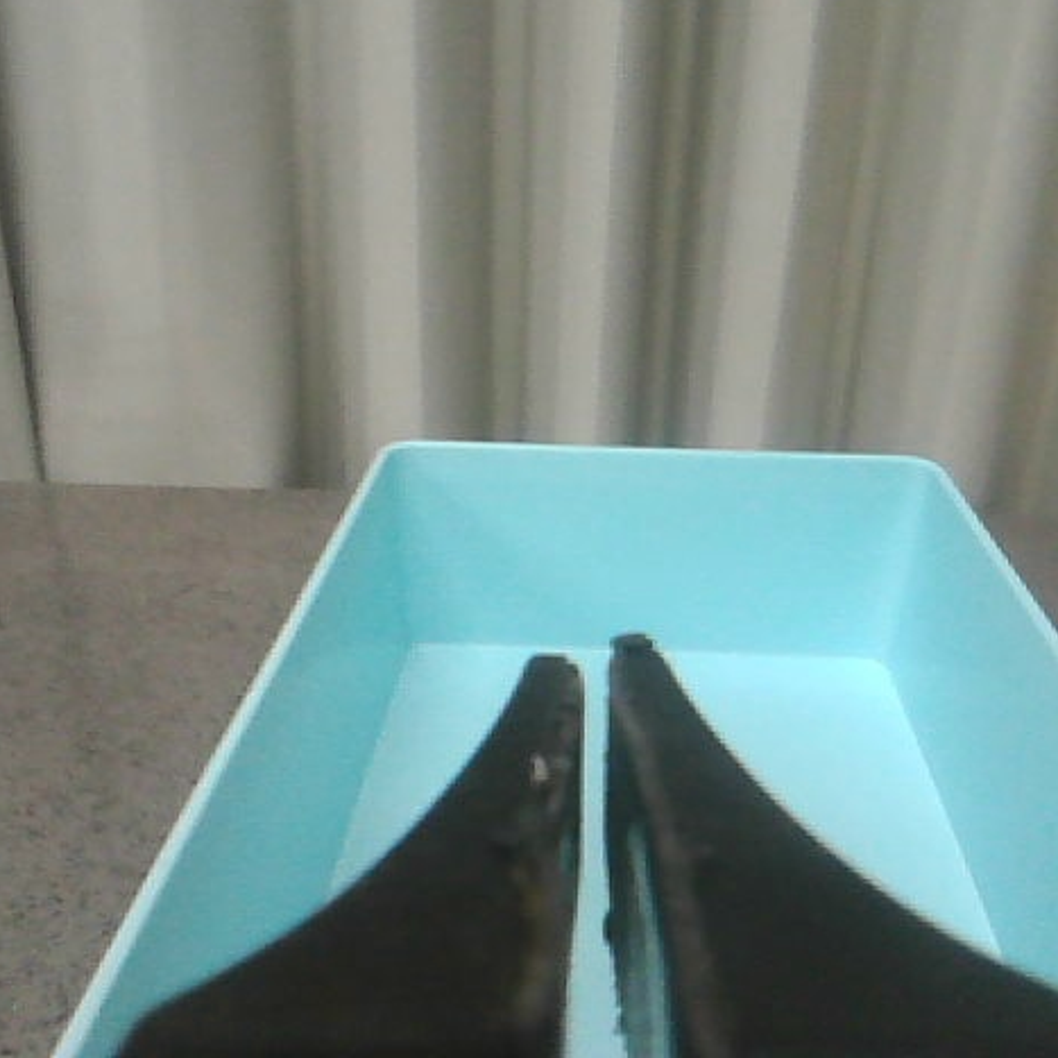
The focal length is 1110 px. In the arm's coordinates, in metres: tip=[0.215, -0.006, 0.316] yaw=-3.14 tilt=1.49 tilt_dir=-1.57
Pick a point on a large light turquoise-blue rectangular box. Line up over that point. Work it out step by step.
Large light turquoise-blue rectangular box: pixel (850, 628)
Spot straight below the gripper: below the picture
Error right in the picture ≈ 0.134 m
Error up in the picture ≈ 0.323 m
Picture right, in the arm's axes = (cos(yaw), sin(yaw)) = (cos(-3.14), sin(-3.14)) = (-1.000, -0.002)
Picture up, in the arm's axes = (-sin(yaw), cos(yaw)) = (0.002, -1.000)
Move = error right × picture right + error up × picture up = 0.134 × (-1.000, -0.002) + 0.323 × (0.002, -1.000) = (-0.133, -0.323) m
Target = tip + move = (0.215, -0.006) + (-0.133, -0.323) = (0.082, -0.329) m
Length of the move = √((-0.133)² + (-0.323)²) = 0.349 m
Already lined up (within 0.02 m)? 0.349 ≥ 0.02, so no
